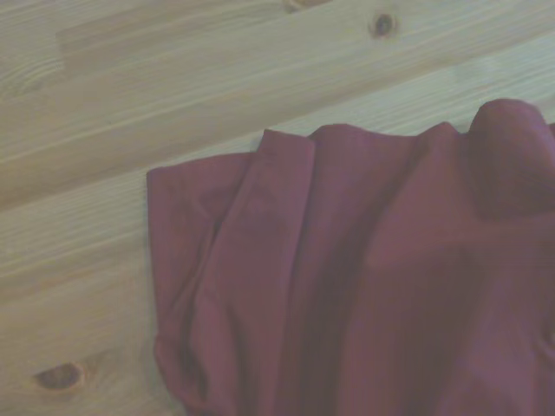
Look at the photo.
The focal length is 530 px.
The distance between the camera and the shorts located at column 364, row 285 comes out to 308 mm.
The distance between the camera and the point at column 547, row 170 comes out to 317 mm.
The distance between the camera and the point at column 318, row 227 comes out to 325 mm.
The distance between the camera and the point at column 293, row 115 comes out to 357 mm.
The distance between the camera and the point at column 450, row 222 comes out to 324 mm.
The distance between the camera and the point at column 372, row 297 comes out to 306 mm.
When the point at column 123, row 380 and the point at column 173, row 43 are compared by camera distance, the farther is the point at column 173, row 43.
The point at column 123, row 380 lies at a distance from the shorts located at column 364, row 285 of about 147 mm.
